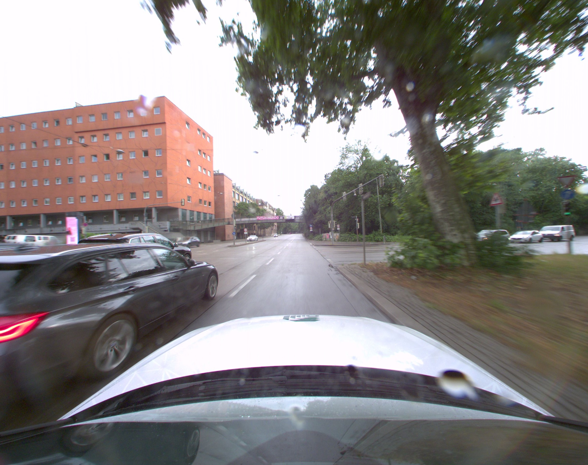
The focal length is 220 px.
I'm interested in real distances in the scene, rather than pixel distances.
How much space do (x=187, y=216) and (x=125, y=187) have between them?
11.9 m

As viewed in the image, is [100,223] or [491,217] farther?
[100,223]

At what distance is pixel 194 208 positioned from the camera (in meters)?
49.5

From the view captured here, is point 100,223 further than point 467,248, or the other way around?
point 100,223

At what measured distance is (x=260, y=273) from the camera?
8.72 m

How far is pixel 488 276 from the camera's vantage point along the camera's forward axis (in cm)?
660

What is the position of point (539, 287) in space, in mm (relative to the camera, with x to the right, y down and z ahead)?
(5646, 1293, 5148)

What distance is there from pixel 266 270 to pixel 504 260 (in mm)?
8392

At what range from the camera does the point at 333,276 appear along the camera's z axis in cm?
774

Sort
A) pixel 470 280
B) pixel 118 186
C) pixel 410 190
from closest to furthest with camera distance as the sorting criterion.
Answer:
1. pixel 470 280
2. pixel 410 190
3. pixel 118 186

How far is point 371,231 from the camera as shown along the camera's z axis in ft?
147

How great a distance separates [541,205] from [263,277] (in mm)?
69502

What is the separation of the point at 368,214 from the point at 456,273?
38009 mm

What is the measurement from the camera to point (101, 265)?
2.74 meters

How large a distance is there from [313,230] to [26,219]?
210 feet

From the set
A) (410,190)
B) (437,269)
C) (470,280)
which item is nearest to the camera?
(470,280)

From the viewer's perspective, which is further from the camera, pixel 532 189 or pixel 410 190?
pixel 532 189

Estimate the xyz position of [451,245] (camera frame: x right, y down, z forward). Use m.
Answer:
(5.46, 0.49, 7.83)

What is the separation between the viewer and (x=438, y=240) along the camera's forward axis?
793 cm

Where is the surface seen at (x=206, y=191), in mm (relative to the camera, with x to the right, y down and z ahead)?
(-22832, -9743, 54926)

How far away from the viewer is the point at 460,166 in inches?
350

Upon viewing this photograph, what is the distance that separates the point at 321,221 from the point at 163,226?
3114 cm

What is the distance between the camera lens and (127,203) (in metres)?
42.3
